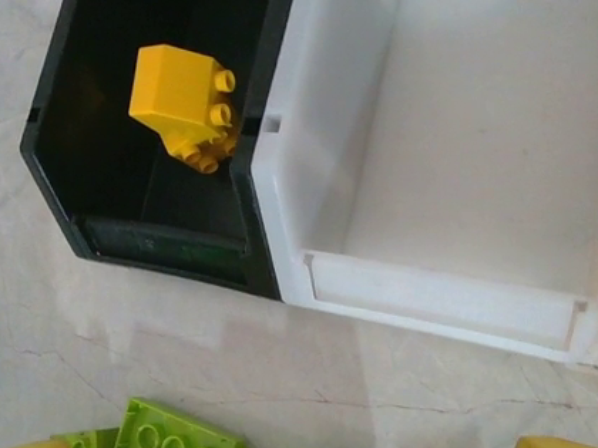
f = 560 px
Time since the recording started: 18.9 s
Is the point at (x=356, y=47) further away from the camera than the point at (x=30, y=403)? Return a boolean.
False
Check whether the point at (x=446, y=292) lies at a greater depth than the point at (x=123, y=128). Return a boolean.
False
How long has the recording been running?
18.9 s
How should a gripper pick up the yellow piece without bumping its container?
Reach in from above, clear of the walls
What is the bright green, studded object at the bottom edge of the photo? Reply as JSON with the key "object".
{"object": "toy building brick"}
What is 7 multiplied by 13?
7 multiplied by 13 is 91.
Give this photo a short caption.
Two open bins and toy bricks
